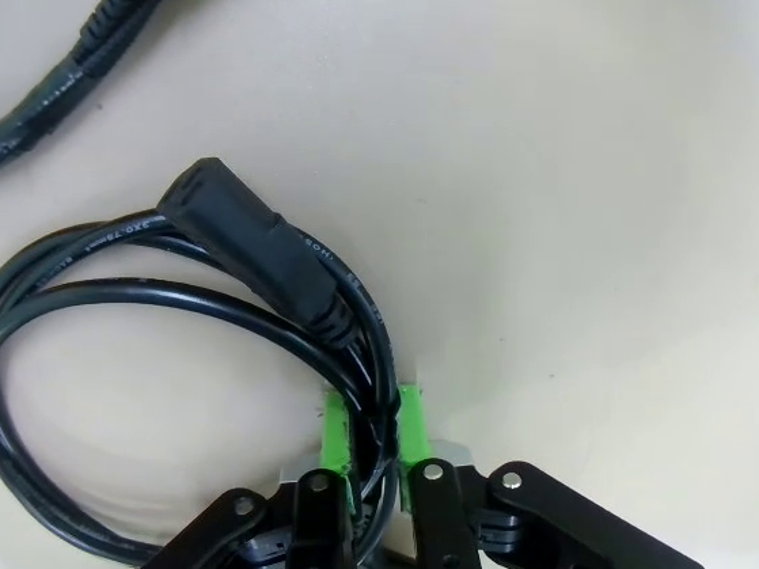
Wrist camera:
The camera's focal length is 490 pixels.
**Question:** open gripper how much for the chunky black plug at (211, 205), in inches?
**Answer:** Maybe 0.7 in.

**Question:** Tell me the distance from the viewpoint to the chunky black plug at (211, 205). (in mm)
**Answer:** Looks like 97 mm.

